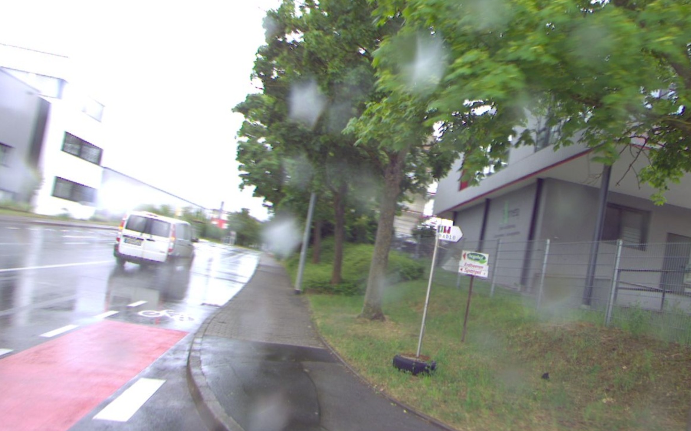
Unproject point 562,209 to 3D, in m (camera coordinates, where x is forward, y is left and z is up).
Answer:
(17.59, -6.79, 0.20)

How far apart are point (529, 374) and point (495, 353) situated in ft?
4.56

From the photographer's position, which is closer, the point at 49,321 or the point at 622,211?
the point at 49,321

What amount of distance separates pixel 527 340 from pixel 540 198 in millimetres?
9170

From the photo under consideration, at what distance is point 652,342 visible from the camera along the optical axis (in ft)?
26.6

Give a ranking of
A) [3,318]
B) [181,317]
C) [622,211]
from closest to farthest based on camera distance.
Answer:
[3,318], [181,317], [622,211]

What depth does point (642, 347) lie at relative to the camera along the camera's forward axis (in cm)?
800

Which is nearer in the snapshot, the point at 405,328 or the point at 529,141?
the point at 529,141

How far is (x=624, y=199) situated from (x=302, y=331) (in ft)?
39.4

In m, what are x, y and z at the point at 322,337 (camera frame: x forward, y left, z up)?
(10.11, 0.37, -2.04)

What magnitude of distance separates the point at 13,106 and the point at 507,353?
4303 cm

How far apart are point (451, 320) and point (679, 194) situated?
28.5ft

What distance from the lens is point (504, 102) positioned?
3.51m

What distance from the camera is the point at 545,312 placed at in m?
11.4

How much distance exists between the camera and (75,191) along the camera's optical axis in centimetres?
5445

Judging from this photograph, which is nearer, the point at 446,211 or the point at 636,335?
the point at 636,335

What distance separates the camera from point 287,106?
13272 mm

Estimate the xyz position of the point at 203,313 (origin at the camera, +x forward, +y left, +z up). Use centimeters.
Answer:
(1220, 289, -195)

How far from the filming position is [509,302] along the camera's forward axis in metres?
13.1

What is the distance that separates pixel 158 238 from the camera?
754 inches

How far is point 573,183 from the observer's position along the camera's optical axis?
696 inches

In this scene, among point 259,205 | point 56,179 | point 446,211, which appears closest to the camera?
point 446,211

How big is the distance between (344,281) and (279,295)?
9.08 ft
